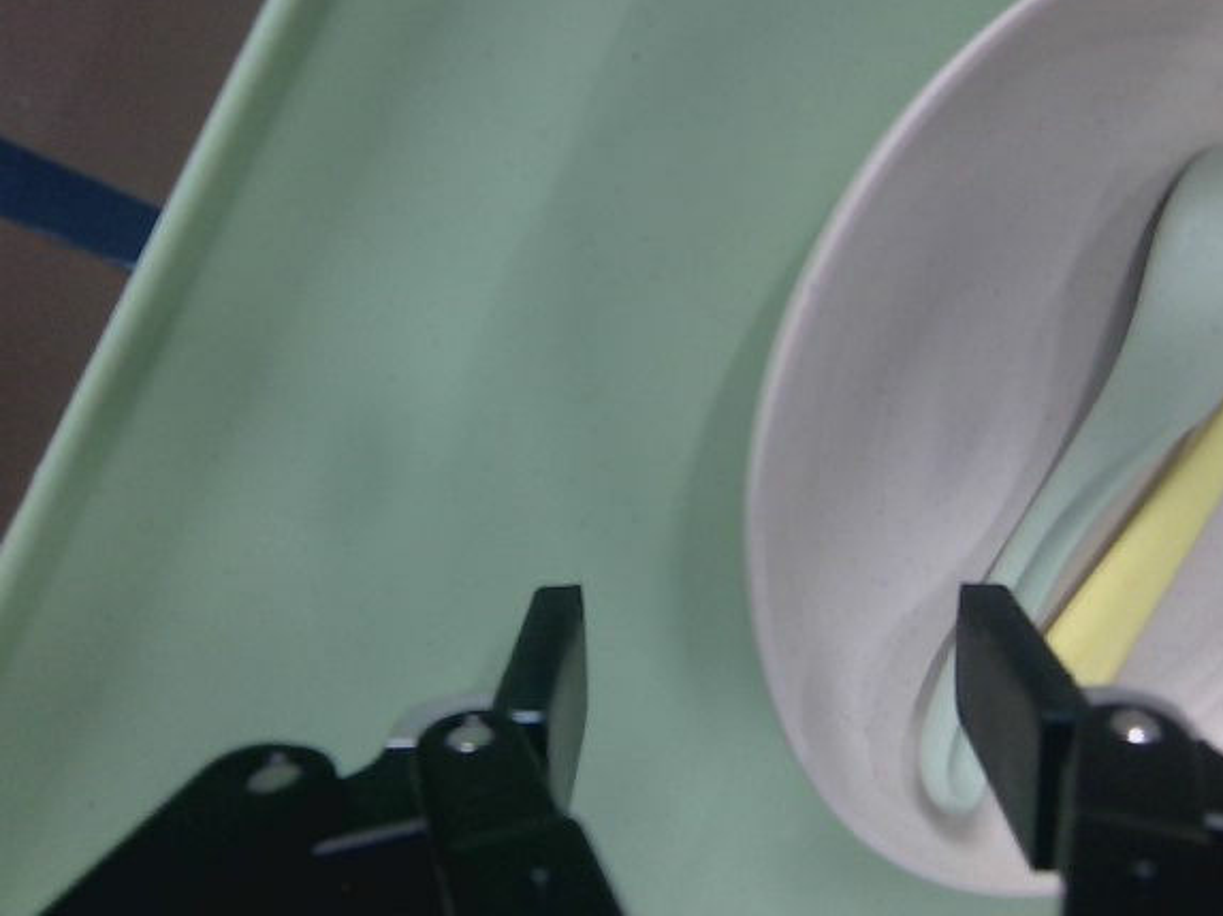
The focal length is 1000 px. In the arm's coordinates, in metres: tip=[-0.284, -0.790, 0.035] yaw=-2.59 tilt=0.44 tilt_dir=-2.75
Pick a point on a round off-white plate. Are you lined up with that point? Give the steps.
Round off-white plate: at (961, 306)
Where the gripper would land: (698, 569)
Offset right in the picture ~ 0.054 m
Offset up in the picture ~ 0.046 m
Picture right, in the arm's axes = (cos(yaw), sin(yaw)) = (cos(-2.59), sin(-2.59)) = (-0.852, -0.524)
Picture up, in the arm's axes = (-sin(yaw), cos(yaw)) = (0.524, -0.852)
Move = offset right * picture right + offset up * picture up = 0.054 * (-0.852, -0.524) + 0.046 * (0.524, -0.852) = (-0.022, -0.067) m
New position = tip + move = (-0.284, -0.790) + (-0.022, -0.067) = (-0.306, -0.857) m
Distance to move = sqrt((-0.022)**2 + (-0.067)**2) = 0.071 m
Lined up (within 0.02 m)? 0.071 >= 0.02, so no
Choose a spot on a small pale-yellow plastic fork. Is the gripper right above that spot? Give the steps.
Small pale-yellow plastic fork: at (1106, 611)
Where the gripper would land: (698, 569)
Offset right in the picture ~ 0.092 m
Offset up in the picture ~ -0.025 m
Picture right, in the arm's axes = (cos(yaw), sin(yaw)) = (cos(-2.59), sin(-2.59)) = (-0.852, -0.524)
Picture up, in the arm's axes = (-sin(yaw), cos(yaw)) = (0.524, -0.852)
Move = offset right * picture right + offset up * picture up = 0.092 * (-0.852, -0.524) + (-0.025) * (0.524, -0.852) = (-0.091, -0.027) m
New position = tip + move = (-0.284, -0.790) + (-0.091, -0.027) = (-0.375, -0.817) m
Distance to move = sqrt((-0.091)**2 + (-0.027)**2) = 0.095 m
Lined up (within 0.02 m)? 0.095 >= 0.02, so no
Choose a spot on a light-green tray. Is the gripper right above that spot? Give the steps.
Light-green tray: at (430, 366)
Where the gripper would land: (698, 569)
Offset right in the picture ~ -0.045 m
Offset up in the picture ~ 0.044 m
Picture right, in the arm's axes = (cos(yaw), sin(yaw)) = (cos(-2.59), sin(-2.59)) = (-0.852, -0.524)
Picture up, in the arm's axes = (-sin(yaw), cos(yaw)) = (0.524, -0.852)
Move = offset right * picture right + offset up * picture up = -0.045 * (-0.852, -0.524) + 0.044 * (0.524, -0.852) = (0.061, -0.014) m
New position = tip + move = (-0.284, -0.790) + (0.061, -0.014) = (-0.223, -0.804) m
Distance to move = sqrt(0.061**2 + (-0.014)**2) = 0.063 m
Lined up (within 0.02 m)? 0.063 >= 0.02, so no
